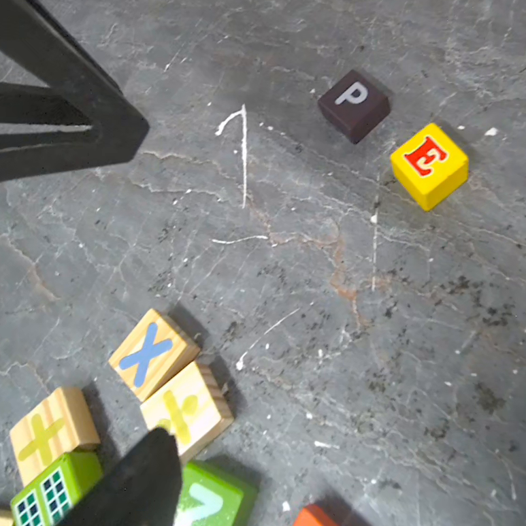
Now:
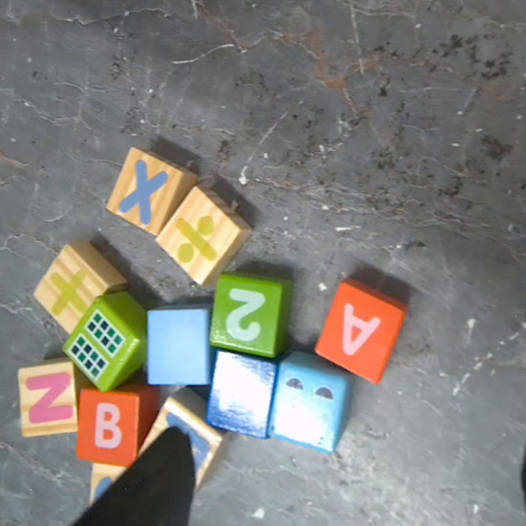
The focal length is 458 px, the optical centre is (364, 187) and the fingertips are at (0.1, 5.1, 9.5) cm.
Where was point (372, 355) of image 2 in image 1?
out of view
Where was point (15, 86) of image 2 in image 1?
[78, 228]
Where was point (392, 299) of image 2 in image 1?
out of view
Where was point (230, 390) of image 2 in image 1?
out of view
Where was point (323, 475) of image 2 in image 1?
out of view
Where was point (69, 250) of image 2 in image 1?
[59, 394]
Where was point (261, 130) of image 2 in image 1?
[270, 320]
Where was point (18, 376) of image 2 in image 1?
out of view
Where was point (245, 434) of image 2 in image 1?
out of view
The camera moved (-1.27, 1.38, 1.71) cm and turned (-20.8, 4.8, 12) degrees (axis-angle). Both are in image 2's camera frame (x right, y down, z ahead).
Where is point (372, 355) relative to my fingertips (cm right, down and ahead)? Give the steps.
Same point in image 1: out of view, so can't triangulate
Estimated depth ≈ 18.7 cm
Right of the camera ≈ 0.3 cm
Down from the camera ≈ 6.4 cm
From the fingertips = (right, down, depth) − fingertips = (0.3, 6.4, 18.7) − (0.1, 5.1, 9.5) = (0.2, 1.3, 9.2) cm
Would closing now pinch that exact spot? no
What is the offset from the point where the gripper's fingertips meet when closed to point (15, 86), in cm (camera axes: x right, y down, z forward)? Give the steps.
Same point in image 1: (78, 228)
Lens distortion: small, but non-square pixels can throw off triangulation
Estimated depth ≈ 24.2 cm
Right of the camera ≈ -18.4 cm
Down from the camera ≈ -5.0 cm
From the fingertips = (right, down, depth) − fingertips = (-18.4, -5.0, 24.2) − (0.1, 5.1, 9.5) = (-18.5, -10.1, 14.7) cm
Would closing now pinch that exact spot? no
